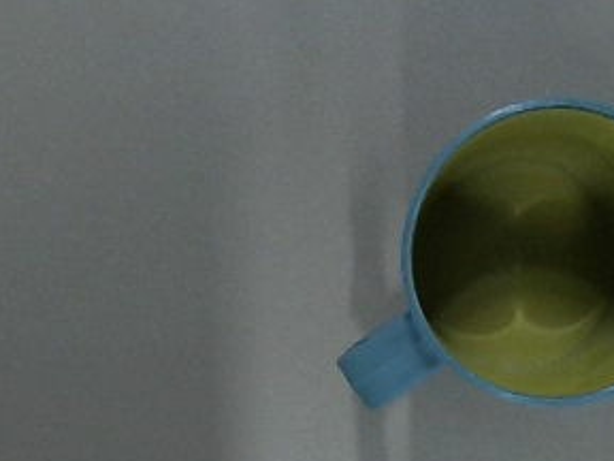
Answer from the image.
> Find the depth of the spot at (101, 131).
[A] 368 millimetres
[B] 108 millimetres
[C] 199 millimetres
A
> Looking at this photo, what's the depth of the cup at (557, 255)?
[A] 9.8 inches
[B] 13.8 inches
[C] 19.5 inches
B
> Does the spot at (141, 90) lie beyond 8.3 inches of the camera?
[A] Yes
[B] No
A
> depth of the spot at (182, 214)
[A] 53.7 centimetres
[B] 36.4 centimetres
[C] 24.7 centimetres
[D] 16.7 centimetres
B
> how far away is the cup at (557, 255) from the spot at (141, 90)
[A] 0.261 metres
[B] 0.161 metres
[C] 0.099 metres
B
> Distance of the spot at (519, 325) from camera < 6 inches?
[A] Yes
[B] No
B
